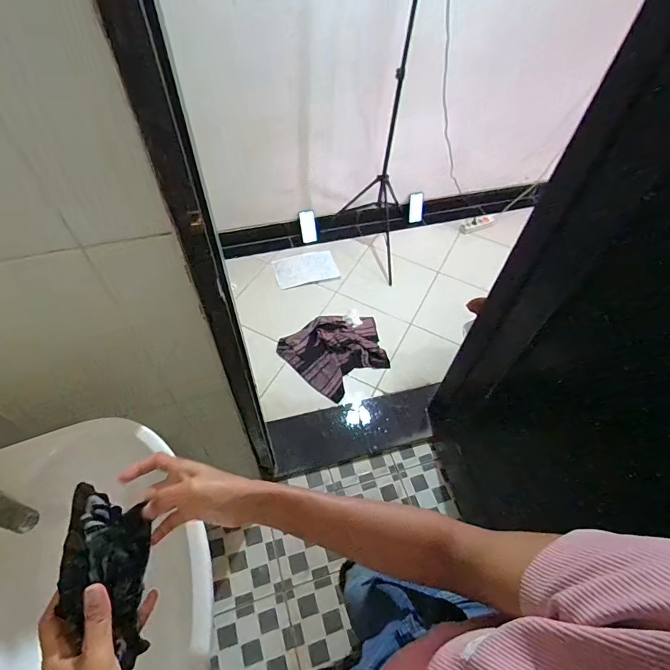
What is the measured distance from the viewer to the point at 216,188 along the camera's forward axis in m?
2.242

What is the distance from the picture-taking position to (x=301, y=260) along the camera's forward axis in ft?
7.201

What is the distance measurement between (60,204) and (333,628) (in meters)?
1.355

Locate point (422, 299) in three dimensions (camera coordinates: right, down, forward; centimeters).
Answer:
(51.2, -20.3, 231.0)

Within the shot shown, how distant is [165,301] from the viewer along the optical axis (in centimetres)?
57.7

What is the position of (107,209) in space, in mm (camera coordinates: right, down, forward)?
(-261, -143, 465)

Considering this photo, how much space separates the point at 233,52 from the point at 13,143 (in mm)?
1741

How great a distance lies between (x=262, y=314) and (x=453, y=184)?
4.465 feet

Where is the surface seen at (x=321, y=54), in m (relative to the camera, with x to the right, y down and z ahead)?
(-0.057, -1.192, 1.746)

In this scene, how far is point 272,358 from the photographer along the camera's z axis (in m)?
1.833

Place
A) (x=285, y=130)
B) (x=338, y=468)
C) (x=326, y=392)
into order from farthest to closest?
(x=285, y=130) > (x=326, y=392) > (x=338, y=468)

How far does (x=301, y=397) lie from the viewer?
68.96 inches

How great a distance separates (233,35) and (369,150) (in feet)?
2.441

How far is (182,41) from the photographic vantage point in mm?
1739

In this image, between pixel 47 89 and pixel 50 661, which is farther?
pixel 47 89

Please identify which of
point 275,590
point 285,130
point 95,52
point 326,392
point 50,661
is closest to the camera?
point 50,661

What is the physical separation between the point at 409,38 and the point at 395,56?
0.258 ft

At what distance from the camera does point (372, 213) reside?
89.77 inches

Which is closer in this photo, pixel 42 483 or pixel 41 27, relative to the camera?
pixel 41 27

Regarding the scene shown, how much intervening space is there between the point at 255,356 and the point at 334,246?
0.925 metres

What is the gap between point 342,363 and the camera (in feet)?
5.999

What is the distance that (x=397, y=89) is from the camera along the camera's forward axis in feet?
5.919
